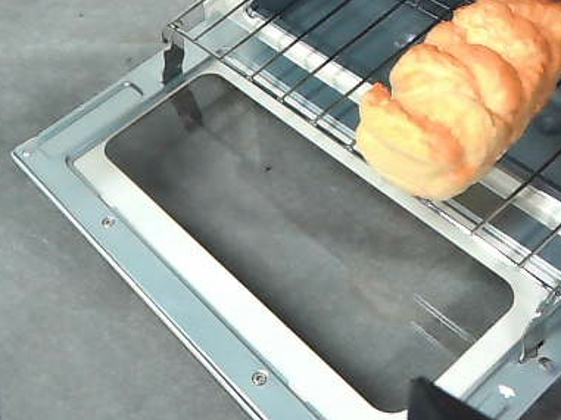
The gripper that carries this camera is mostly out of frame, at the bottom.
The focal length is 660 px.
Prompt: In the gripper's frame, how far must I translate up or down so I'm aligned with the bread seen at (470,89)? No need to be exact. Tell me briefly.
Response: Move the gripper 3 centimetres up.

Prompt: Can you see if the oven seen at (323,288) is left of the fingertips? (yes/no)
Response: No

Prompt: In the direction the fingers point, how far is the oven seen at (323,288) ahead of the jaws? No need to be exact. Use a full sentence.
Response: The gripper's remaining advance to be level with the oven seen at (323,288) is 22 centimetres.

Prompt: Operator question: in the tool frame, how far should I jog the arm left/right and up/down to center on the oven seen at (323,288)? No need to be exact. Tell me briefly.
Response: You'd move 7 centimetres right and 8 centimetres down.

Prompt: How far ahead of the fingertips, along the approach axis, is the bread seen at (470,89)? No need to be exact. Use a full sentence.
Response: Counting only the direction the gripper points, the bread seen at (470,89) is ahead of the jaw tips by 16 centimetres.

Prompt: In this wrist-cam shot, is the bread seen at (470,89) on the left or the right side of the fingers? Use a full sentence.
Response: To reach the bread seen at (470,89), the hand has to go right.

